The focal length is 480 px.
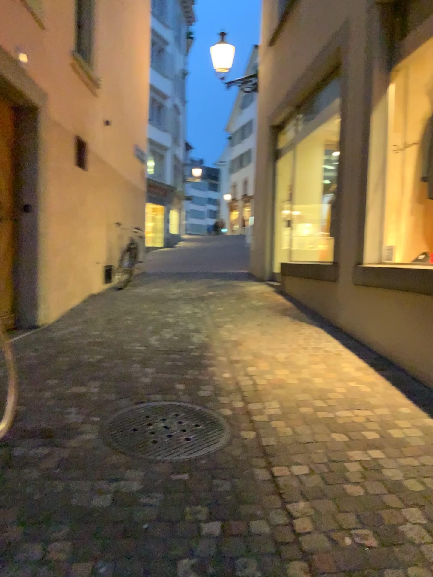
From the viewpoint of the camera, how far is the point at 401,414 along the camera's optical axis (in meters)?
2.88

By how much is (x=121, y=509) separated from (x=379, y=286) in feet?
9.03

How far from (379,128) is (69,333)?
3.37 m

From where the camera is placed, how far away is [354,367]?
147 inches

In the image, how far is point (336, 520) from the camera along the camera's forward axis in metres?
1.91

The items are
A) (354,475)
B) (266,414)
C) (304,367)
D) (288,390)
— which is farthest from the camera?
(304,367)

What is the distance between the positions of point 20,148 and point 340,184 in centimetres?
298

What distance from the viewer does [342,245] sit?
4.54m

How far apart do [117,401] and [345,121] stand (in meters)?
3.24

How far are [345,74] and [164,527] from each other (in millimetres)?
4084

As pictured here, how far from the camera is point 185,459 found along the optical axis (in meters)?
2.35

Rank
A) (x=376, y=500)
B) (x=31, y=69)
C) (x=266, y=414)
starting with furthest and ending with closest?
(x=31, y=69) > (x=266, y=414) > (x=376, y=500)

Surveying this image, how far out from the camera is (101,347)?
4055mm

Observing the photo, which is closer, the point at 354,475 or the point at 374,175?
the point at 354,475

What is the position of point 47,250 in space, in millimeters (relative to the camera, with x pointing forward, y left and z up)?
(4637, 1619, 308)

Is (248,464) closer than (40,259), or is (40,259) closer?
(248,464)

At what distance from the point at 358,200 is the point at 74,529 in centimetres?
367

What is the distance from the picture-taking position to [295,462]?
237cm

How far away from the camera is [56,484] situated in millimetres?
2053

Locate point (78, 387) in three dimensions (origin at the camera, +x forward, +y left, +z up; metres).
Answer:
(3.13, 0.89, -0.69)

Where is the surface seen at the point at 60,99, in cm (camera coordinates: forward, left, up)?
(478, 154, 182)

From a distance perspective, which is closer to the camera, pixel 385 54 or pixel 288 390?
pixel 288 390

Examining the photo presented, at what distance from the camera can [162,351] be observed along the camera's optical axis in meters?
4.07
